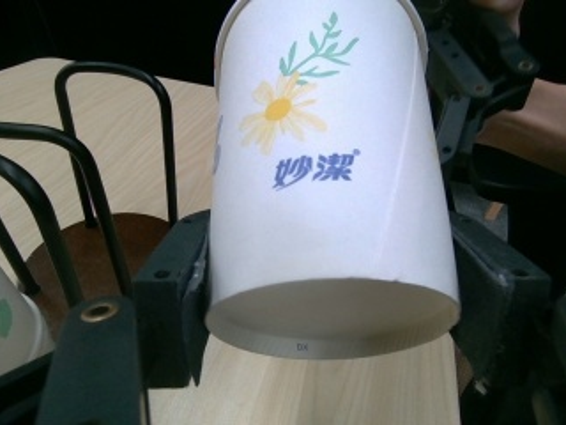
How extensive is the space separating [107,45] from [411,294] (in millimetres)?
1199

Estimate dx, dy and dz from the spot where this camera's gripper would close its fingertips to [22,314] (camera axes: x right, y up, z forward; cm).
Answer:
(-11.4, -3.4, 3.7)

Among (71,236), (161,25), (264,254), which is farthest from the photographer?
(161,25)

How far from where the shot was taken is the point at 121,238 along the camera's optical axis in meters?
0.27

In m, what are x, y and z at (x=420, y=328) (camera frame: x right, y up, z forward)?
(0.028, -0.024, 0.078)

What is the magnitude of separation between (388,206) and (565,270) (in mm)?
461

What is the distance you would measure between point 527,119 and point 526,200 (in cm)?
10.8

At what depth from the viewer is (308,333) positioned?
84 mm

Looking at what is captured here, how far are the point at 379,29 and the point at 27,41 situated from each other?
135.7cm

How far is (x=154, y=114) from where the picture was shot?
464mm

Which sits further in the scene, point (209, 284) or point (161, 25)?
point (161, 25)

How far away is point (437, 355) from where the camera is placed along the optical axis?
0.23 metres

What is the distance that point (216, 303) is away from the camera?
6.9cm

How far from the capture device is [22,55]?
110.3cm

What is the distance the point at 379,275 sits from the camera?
5.7 centimetres

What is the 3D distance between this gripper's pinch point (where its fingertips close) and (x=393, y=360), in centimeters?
15.3

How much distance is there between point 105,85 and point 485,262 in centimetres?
56.1

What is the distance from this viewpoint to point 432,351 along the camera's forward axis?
23.6cm

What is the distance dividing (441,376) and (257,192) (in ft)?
0.69

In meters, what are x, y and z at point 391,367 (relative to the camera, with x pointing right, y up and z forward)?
(0.064, -0.092, 0.225)

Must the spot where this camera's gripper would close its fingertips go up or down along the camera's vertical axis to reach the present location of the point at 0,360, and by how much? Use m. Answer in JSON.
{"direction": "down", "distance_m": 0.046}

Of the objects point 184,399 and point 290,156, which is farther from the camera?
point 184,399

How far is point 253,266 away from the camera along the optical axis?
0.203 feet

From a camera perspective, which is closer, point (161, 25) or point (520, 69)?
point (520, 69)

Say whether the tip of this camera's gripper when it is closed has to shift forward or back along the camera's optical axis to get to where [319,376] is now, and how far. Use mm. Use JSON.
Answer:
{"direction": "forward", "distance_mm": 104}

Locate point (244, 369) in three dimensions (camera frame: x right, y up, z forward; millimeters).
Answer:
(-21, -89, 216)

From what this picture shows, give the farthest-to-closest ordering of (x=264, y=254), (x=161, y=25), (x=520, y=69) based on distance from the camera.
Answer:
(x=161, y=25)
(x=520, y=69)
(x=264, y=254)
